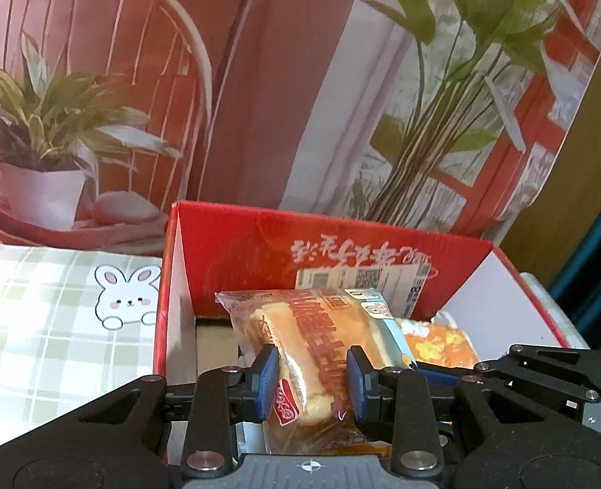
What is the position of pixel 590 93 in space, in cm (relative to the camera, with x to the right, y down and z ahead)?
(43.7, -24.3, 38.5)

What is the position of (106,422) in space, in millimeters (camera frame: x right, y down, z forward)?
(-47, 42, 70)

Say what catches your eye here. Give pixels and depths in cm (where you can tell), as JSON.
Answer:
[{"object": "bread packet", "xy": [314, 348]}, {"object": "red box", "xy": [416, 251], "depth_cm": 29.8}, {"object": "orange flowered packet", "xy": [440, 345], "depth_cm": 27.4}, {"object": "rabbit drawing", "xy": [127, 301], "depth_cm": 30.5}]

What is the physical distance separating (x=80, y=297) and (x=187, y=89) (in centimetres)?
22.8

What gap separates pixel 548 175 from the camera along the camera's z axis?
1.470 ft

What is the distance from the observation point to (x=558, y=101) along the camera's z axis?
0.394 metres

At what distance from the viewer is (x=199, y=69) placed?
0.324 metres

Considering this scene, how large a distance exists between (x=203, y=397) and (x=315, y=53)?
1.148ft

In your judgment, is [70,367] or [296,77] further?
[296,77]

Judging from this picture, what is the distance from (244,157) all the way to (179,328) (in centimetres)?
24.8

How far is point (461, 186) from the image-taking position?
0.490m

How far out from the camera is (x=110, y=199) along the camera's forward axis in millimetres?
387

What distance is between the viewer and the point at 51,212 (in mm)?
369

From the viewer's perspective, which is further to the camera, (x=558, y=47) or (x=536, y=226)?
(x=536, y=226)

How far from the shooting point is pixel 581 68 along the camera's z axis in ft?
1.179

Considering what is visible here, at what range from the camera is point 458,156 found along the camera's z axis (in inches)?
18.07

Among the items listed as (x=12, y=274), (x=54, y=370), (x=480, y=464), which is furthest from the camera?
(x=12, y=274)

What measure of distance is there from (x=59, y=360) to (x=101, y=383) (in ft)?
0.144
